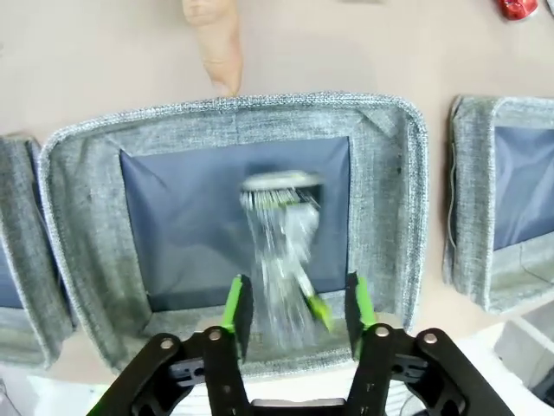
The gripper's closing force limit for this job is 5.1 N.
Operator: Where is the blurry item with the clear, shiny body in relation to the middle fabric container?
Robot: The blurry item is in or just above the middle fabric container, between the gripper's jaws.
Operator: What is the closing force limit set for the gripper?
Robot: The gripper's closing force limit is 5.1 N.
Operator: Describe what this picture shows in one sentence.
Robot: A black gripper with bright green tips reaches toward a blurry, shiny packaged item over a grey fabric bin, with similar bins on either side on a pale surface.
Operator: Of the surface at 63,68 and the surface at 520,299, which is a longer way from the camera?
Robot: the surface at 520,299
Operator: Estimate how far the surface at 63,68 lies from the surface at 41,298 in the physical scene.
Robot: 21.7 cm
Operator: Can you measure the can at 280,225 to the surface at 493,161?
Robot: 20.3 cm
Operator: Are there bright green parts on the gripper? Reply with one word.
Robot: Yes
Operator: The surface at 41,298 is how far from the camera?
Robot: 21.9 cm
